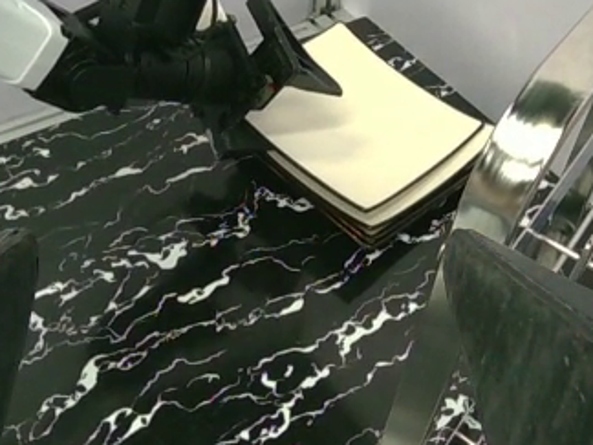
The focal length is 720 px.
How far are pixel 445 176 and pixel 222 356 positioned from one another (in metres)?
0.284

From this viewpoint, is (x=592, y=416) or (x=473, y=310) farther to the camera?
(x=473, y=310)

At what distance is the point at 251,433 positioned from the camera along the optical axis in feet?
1.940

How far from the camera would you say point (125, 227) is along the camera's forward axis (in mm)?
717

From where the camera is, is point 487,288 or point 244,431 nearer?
point 487,288

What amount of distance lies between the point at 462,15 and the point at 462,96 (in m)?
0.103

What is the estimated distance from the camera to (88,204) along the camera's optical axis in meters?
0.734

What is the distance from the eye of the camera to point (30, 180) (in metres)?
0.750

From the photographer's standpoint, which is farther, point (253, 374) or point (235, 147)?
point (235, 147)

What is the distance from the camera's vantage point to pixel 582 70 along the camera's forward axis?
0.792ft

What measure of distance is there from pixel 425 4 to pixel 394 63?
85 mm

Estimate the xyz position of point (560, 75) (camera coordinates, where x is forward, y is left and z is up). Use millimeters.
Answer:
(238, -87, 48)

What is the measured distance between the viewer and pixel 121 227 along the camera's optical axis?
71.6cm

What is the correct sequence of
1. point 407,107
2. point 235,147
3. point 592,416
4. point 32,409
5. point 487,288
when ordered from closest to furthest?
1. point 592,416
2. point 487,288
3. point 32,409
4. point 235,147
5. point 407,107

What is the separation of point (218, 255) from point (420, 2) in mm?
414

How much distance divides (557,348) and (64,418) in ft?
1.820

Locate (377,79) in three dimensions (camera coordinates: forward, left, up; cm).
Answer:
(80.2, -9.1, 16.1)

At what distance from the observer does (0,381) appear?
0.128 metres

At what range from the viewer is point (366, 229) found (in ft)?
2.255

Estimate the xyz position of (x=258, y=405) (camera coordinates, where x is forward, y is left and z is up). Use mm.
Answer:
(607, 32, -150)

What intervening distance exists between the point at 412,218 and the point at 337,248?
82mm

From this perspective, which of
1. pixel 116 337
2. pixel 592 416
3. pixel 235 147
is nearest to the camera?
pixel 592 416

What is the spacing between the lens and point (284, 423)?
0.598 m
